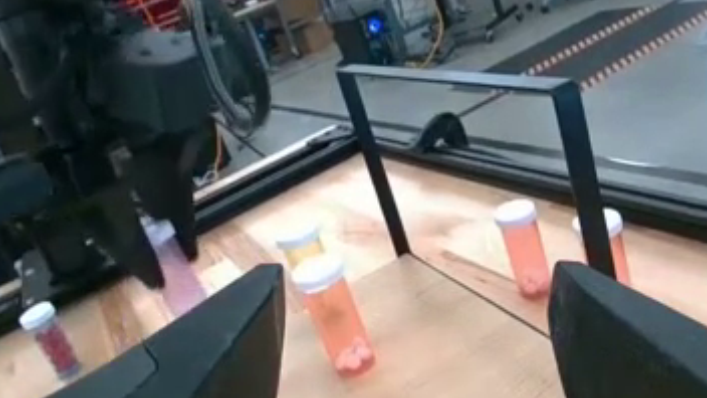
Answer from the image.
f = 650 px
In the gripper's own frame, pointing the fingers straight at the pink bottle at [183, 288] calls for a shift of 11.8 centimeters left and 14.6 centimeters down.
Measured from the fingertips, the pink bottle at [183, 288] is 31.4 centimeters away.
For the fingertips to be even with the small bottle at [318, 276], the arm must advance 21.8 centimeters.
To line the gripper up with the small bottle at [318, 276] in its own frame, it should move 3.3 centimeters left and 11.8 centimeters down.
